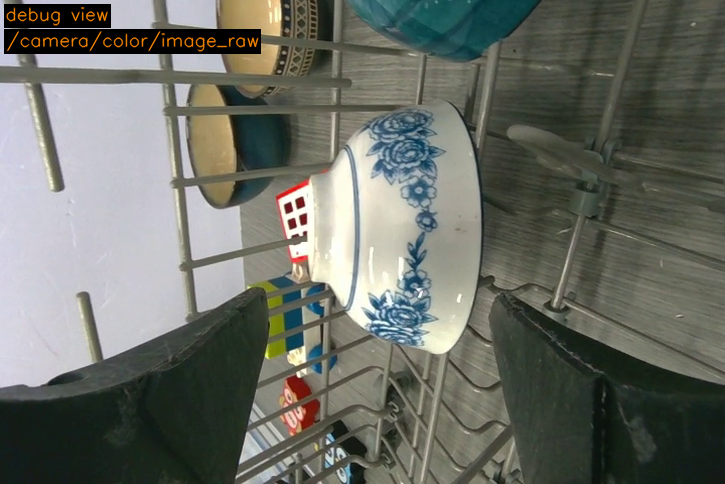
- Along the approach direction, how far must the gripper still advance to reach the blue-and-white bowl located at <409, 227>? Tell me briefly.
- The blue-and-white bowl located at <409, 227>: 0.9 inches.
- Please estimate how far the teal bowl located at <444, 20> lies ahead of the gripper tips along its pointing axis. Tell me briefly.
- Around 2.5 inches to go.
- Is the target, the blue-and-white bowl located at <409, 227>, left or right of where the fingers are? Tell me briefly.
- Hmm, right.
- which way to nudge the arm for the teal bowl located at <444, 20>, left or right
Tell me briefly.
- right
